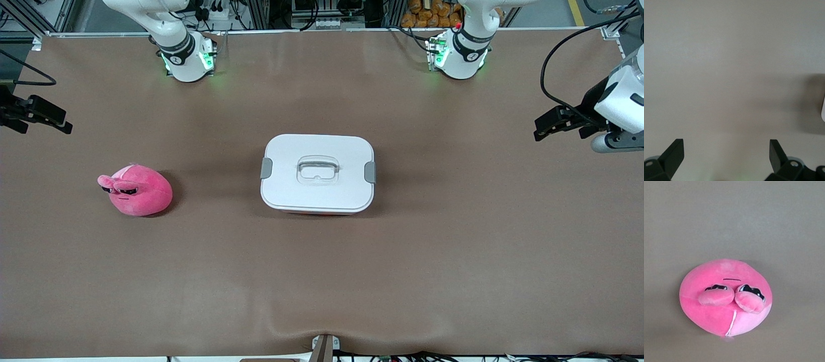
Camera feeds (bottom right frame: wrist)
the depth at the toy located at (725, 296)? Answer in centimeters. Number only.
43.6
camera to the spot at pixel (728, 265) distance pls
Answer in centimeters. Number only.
51.9
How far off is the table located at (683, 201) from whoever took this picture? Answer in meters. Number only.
0.592
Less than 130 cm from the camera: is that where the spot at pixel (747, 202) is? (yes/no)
yes
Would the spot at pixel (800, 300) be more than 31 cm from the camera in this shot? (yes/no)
yes
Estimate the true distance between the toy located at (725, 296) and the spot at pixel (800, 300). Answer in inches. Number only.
10.3
